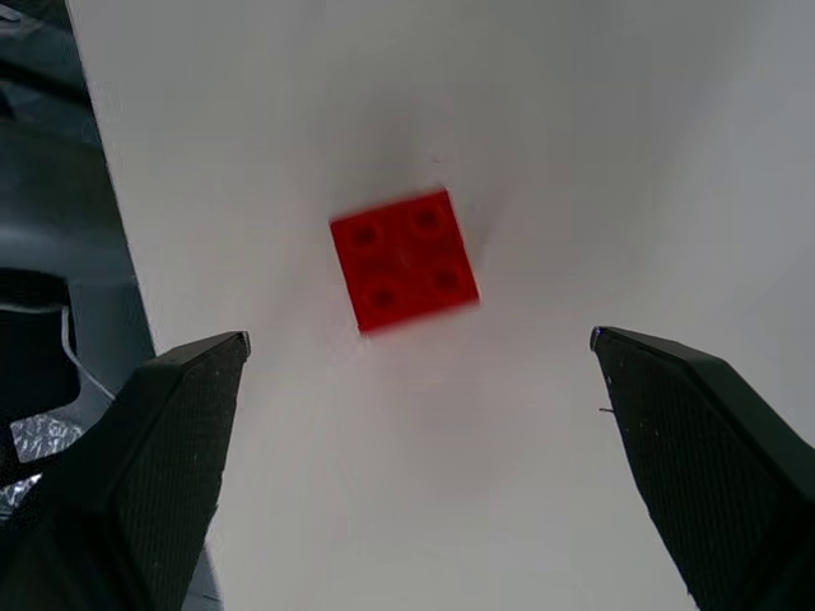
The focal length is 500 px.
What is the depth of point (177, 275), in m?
0.17
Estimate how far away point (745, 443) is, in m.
0.06
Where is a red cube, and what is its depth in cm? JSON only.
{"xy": [403, 261], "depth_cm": 12.6}
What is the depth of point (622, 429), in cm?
9.4
